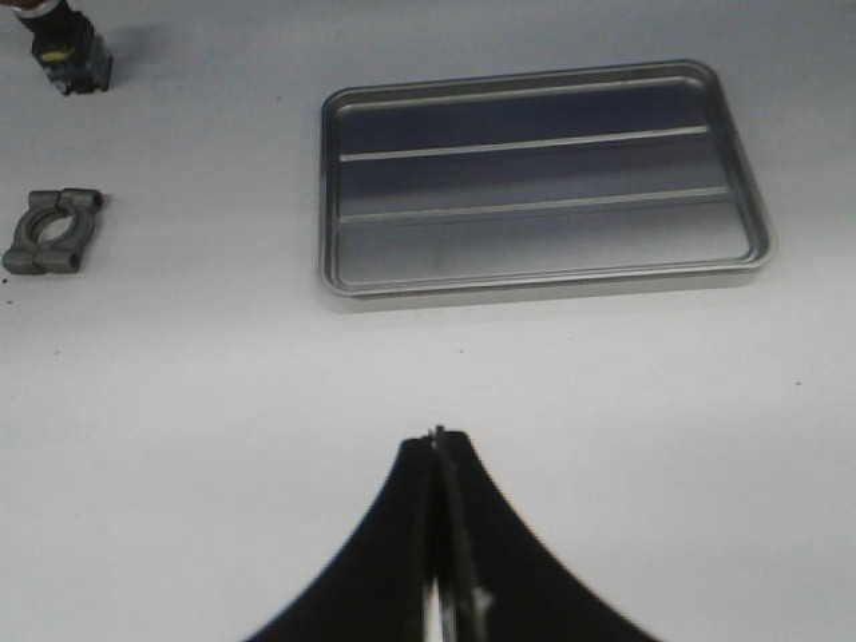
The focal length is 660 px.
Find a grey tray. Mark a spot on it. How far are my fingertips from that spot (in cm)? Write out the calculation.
Where the fingertips would meet: at (440, 486), depth ~ 11.7 cm
Grey tray: at (590, 174), depth ~ 37.3 cm
Forward = object depth - fingertip depth = 37.3 - 11.7 = 25.6 cm
Right of the fingertips ~ 9.1 cm
Down from the fingertips ~ -10.6 cm
Distance = sqrt(forward**2 + right**2 + down**2) = sqrt(25.6**2 + 9.1**2 + (-10.6)**2) = 29.2 cm
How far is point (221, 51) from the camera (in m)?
0.443
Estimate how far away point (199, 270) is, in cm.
36.3
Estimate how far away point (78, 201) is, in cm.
37.7
